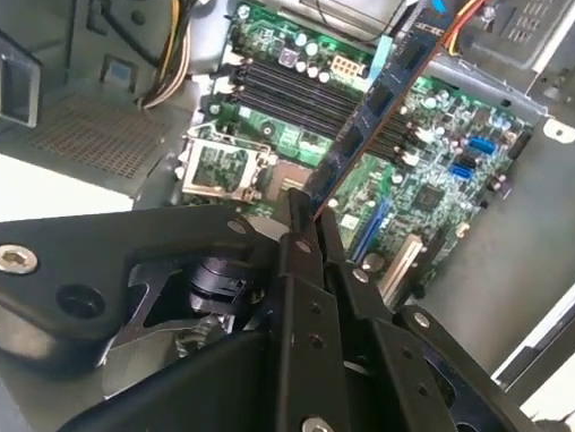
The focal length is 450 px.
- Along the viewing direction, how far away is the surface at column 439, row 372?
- Approximately 0.100 m.
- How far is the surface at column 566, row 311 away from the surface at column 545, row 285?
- approx 0.048 m
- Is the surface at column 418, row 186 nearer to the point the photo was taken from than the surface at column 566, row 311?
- No
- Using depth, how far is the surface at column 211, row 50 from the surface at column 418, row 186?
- Just about 0.197 m.
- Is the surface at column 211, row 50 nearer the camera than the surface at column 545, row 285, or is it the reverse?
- The nearer one is the surface at column 545, row 285.
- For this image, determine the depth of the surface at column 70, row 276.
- I'd estimate 0.072 m.
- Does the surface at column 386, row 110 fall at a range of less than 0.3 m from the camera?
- Yes
